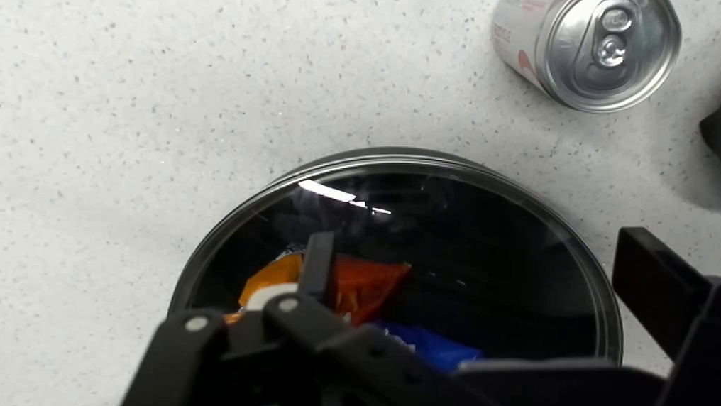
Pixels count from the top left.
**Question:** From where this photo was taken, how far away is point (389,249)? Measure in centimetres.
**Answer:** Approximately 34.5 centimetres.

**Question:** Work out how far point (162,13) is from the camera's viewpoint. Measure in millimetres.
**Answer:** Its depth is about 303 millimetres.

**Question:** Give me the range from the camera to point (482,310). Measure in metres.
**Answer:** The camera is 0.368 metres from point (482,310).

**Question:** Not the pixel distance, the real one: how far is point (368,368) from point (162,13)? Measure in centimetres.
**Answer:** Roughly 28.1 centimetres.

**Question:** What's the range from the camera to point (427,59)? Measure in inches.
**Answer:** That's 12.1 inches.

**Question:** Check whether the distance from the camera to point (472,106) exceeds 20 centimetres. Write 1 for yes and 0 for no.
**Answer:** 1

